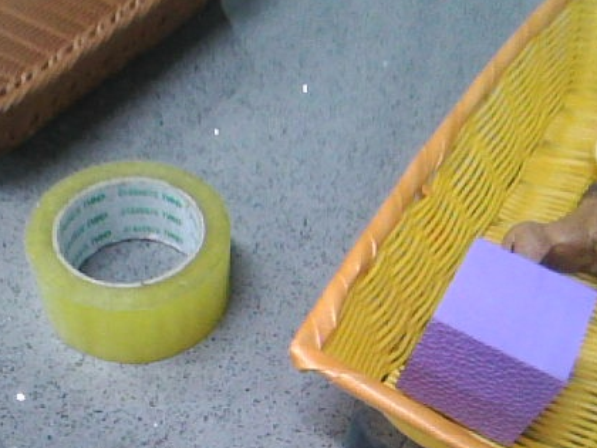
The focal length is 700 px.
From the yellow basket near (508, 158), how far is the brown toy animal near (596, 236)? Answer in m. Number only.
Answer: 0.083
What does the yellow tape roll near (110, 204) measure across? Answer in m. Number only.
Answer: 0.103
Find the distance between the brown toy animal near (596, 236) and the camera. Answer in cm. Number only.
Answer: 38.8
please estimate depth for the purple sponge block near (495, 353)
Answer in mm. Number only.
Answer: 299
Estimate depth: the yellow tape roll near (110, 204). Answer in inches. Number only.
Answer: 16.1
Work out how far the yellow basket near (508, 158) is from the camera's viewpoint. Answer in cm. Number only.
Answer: 44.6
